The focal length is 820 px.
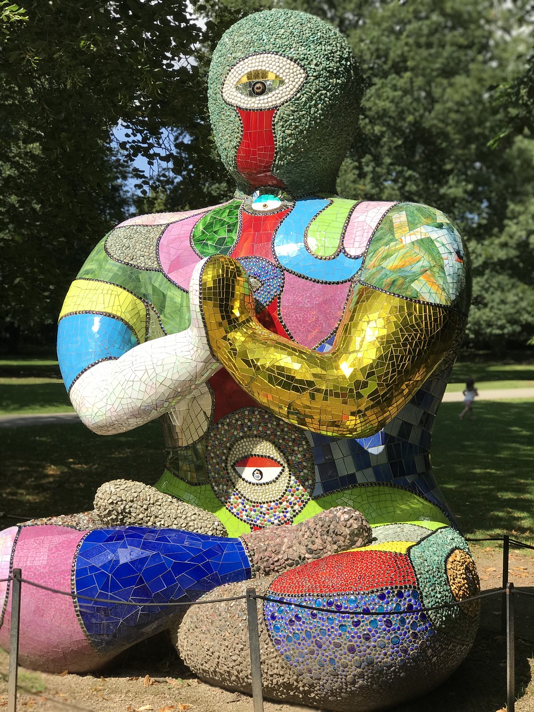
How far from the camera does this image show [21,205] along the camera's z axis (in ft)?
28.9

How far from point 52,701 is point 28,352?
3118cm

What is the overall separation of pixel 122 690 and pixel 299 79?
7.97 ft

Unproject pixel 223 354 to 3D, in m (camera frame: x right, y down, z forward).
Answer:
(-0.15, -0.01, 2.81)

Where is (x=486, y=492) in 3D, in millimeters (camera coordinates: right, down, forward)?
(2470, 1537, 9195)

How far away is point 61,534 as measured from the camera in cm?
308

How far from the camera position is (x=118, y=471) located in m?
10.0

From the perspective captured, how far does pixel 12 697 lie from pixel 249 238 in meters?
1.87

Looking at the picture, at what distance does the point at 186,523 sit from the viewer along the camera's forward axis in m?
3.18

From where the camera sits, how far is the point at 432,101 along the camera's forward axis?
975 inches

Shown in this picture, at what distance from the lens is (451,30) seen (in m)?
27.7

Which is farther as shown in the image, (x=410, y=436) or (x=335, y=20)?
(x=335, y=20)

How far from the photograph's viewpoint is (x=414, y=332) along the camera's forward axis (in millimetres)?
2754

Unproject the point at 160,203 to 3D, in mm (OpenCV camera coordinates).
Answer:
(-1650, -2357, 12656)

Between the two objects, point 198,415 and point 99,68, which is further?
point 99,68

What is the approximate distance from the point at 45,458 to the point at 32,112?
17.9ft

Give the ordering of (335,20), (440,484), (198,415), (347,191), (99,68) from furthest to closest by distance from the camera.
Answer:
(335,20) → (347,191) → (440,484) → (99,68) → (198,415)

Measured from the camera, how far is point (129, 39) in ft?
20.0

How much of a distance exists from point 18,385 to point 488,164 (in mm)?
16094

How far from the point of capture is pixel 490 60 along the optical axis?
89.9 ft

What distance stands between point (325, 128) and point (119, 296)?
105 cm

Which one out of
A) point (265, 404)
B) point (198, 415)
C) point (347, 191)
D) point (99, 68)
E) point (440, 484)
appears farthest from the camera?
point (347, 191)

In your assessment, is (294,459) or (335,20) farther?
(335,20)
